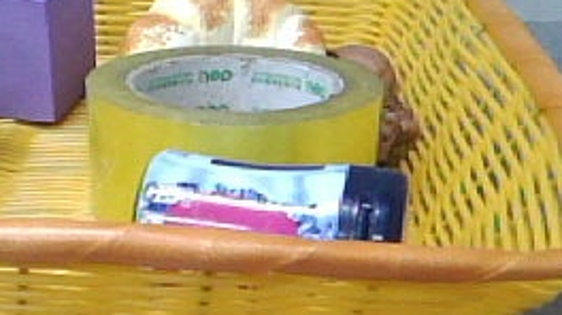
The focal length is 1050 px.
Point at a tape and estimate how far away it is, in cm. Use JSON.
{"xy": [235, 128], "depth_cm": 34.5}
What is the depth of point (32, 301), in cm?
26.3
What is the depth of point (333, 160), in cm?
35.8
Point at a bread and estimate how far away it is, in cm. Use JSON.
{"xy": [228, 18], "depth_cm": 49.0}
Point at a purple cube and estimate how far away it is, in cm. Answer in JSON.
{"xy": [13, 35], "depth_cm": 47.6}
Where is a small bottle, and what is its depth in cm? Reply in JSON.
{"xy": [273, 196], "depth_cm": 30.2}
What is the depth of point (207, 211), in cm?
30.2
